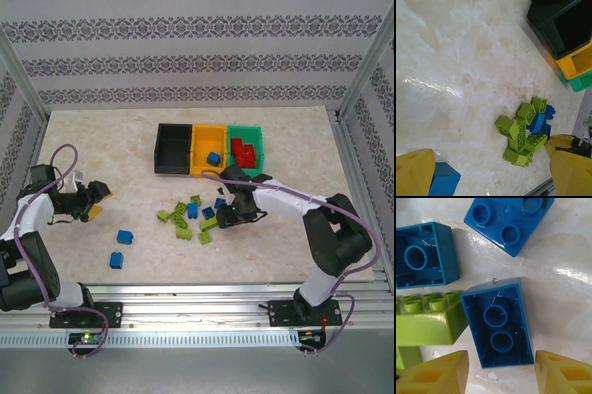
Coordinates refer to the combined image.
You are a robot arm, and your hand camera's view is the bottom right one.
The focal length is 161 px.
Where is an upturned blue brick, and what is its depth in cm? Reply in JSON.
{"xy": [499, 328], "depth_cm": 9.5}
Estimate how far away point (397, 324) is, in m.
0.088
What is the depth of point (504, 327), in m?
0.094
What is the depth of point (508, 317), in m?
0.090
